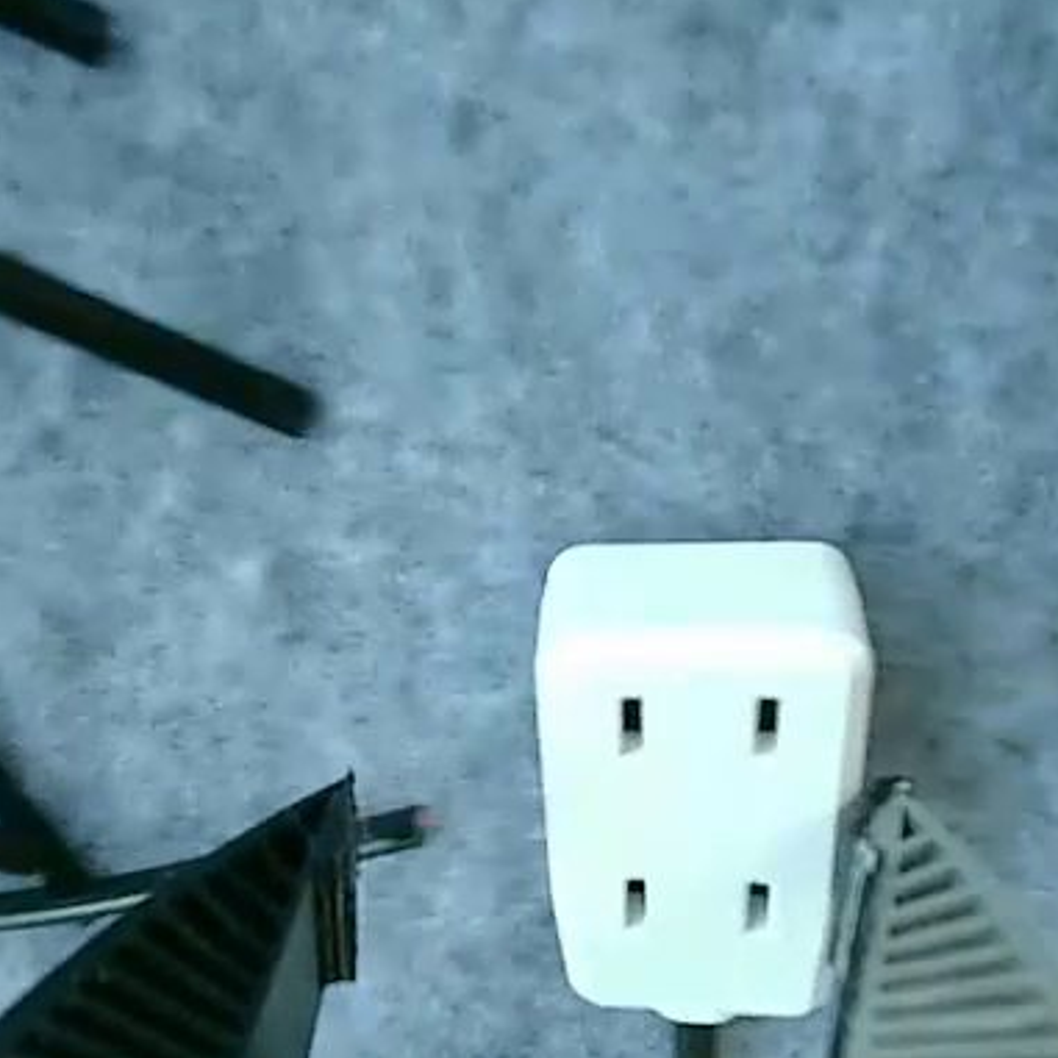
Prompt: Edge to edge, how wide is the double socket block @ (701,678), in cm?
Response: 2.9

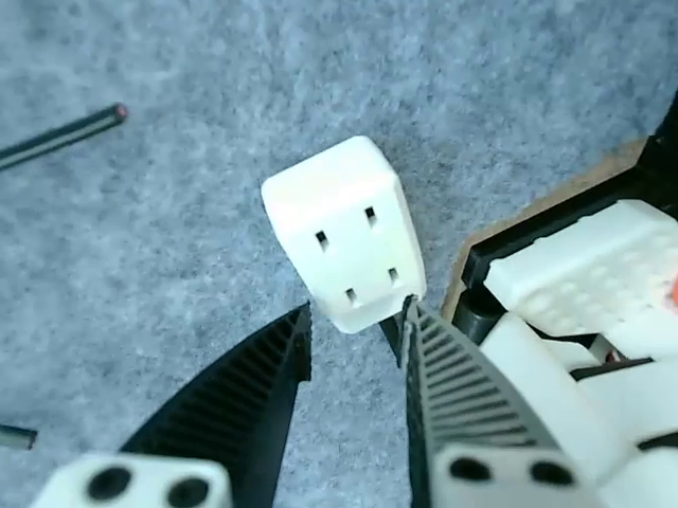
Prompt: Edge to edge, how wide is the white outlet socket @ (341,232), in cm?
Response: 3.0

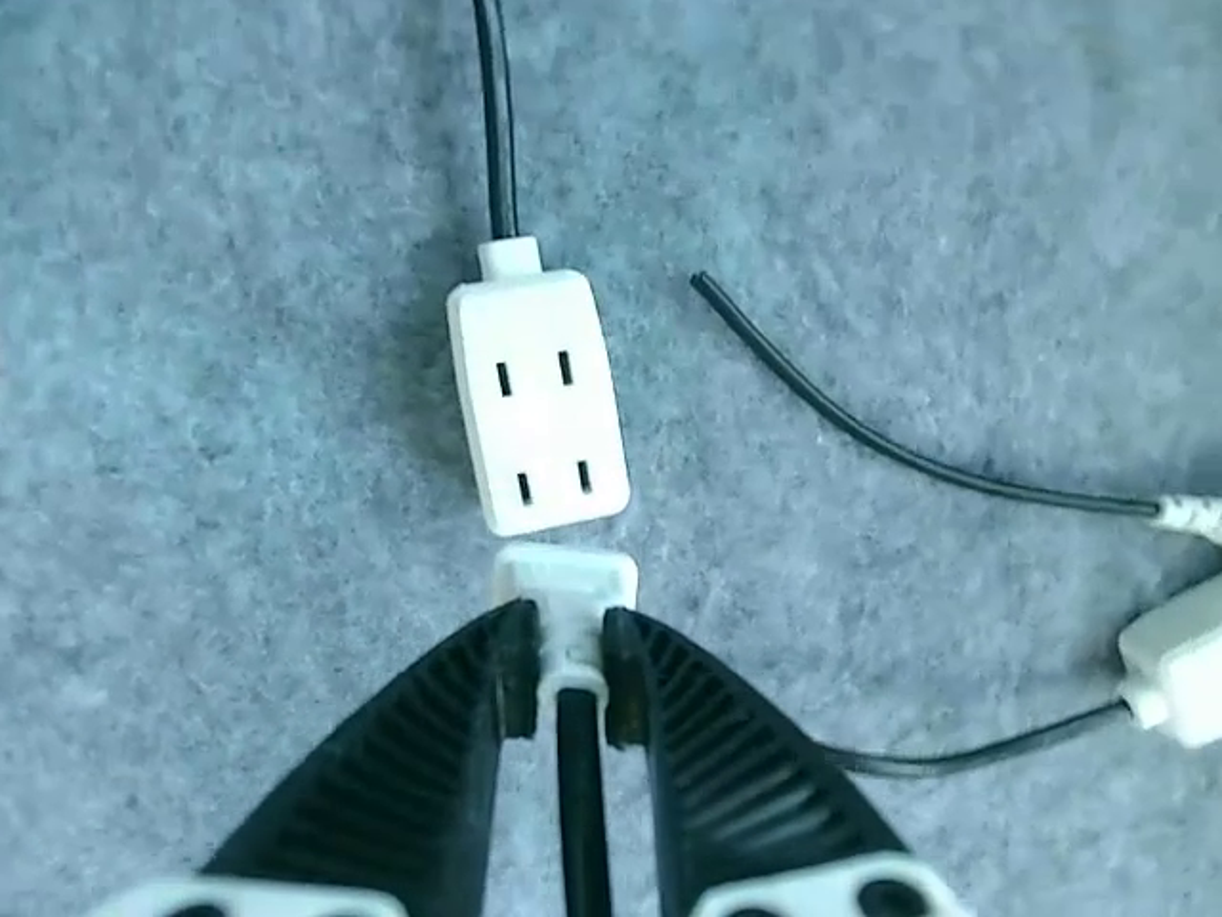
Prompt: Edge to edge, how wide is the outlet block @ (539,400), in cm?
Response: 2.9

